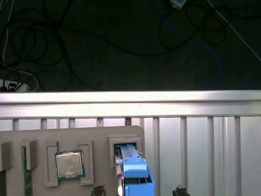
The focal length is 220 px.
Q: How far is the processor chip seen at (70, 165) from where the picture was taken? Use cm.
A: 27.5 cm
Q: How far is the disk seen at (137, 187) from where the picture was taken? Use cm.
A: 14.5 cm
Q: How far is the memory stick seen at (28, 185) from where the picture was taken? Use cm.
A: 26.6 cm
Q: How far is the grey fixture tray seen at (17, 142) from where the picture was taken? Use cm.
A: 28.0 cm
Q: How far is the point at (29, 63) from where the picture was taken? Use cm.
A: 111.5 cm
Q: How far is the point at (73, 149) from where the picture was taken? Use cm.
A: 28.5 cm
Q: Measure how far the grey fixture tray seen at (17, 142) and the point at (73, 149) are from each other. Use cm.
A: 7.6 cm
